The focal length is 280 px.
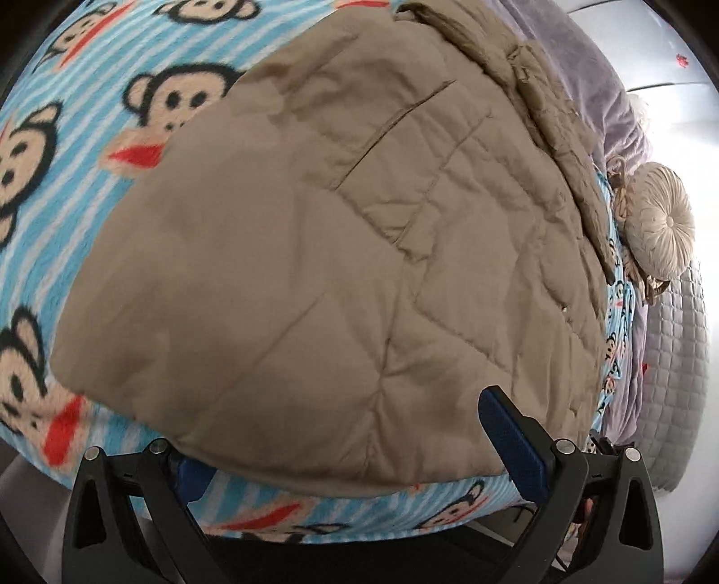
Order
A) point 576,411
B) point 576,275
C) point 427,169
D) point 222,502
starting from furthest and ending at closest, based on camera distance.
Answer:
point 576,411, point 576,275, point 427,169, point 222,502

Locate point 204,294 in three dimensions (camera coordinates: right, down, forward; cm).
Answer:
(-3.9, -0.3, 6.1)

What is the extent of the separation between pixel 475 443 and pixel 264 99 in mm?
188

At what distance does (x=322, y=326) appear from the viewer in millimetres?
84

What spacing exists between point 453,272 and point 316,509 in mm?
136

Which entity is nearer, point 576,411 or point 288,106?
point 288,106

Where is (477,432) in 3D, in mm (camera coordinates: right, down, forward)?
(61, 66, 124)

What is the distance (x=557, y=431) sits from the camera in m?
0.174

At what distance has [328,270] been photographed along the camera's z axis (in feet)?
0.295

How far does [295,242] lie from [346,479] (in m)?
0.087

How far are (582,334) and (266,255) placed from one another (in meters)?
0.318

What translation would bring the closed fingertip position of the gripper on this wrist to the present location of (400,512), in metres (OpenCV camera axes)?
(0.024, 0.091, 0.002)

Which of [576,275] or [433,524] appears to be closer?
[433,524]

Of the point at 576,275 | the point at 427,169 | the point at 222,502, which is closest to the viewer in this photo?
the point at 222,502

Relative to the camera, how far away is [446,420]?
0.113m

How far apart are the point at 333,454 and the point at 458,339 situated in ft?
0.247

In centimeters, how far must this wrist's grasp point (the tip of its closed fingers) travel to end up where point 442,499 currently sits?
11.2

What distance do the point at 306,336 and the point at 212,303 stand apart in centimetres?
2.9

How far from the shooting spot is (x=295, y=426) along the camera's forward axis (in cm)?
7.6

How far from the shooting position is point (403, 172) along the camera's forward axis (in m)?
0.119

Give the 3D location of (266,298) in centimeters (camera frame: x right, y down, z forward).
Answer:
(-2.6, -0.2, 7.3)

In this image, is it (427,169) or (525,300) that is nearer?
(427,169)

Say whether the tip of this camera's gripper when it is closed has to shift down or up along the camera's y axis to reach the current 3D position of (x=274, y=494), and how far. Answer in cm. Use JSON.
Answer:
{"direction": "down", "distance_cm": 5.0}

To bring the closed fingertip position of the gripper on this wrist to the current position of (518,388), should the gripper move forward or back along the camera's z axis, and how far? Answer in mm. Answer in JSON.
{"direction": "forward", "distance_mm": 22}

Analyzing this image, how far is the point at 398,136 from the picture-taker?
0.119 m

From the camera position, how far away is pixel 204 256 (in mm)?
62

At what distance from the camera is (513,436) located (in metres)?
0.072
